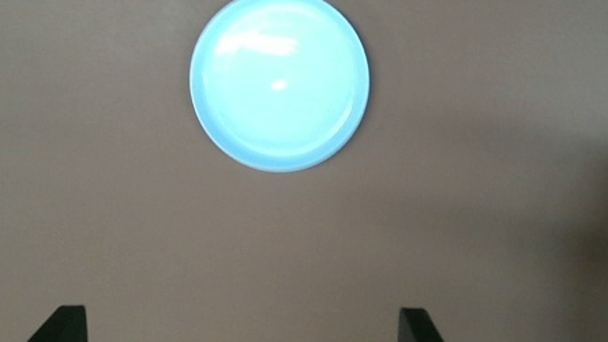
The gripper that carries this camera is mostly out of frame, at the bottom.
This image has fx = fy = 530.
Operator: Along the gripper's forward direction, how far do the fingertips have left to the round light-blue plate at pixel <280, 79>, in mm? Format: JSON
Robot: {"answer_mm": 401}
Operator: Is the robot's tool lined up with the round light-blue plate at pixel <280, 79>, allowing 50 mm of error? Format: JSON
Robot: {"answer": false}
